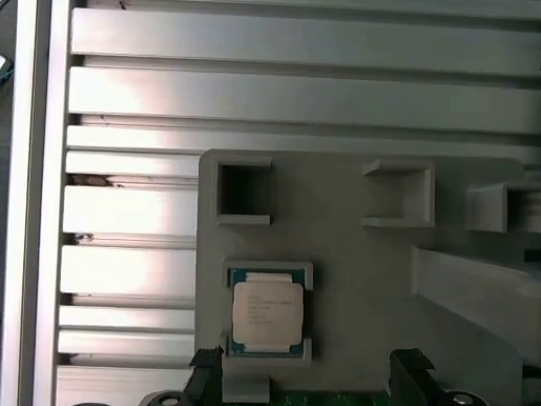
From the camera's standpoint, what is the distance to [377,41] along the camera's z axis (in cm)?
27.9

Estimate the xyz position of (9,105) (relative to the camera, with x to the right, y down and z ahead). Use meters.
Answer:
(-0.688, -0.257, 1.107)

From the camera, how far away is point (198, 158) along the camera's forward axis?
0.917 feet

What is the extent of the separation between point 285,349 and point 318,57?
0.192 m

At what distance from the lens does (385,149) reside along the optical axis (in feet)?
0.915

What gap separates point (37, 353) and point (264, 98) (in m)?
0.227

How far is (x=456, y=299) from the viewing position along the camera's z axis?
0.676 ft

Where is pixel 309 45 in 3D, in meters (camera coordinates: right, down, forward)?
(0.026, -0.106, 0.280)

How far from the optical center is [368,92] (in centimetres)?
27.9

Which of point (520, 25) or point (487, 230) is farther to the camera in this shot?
point (520, 25)

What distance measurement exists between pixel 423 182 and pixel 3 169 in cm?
118.2

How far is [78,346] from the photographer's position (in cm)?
27.9

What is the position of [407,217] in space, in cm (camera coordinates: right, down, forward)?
(8.8, 0.9, 26.6)

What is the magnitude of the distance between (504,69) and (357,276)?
17.4 centimetres

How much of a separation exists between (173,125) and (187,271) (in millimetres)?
98

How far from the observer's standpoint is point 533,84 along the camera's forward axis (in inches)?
11.01

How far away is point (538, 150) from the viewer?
278 millimetres

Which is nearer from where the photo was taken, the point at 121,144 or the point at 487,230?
the point at 487,230

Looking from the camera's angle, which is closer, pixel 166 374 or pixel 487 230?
pixel 487 230

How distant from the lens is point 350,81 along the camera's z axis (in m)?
0.279

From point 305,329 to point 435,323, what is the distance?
87 mm
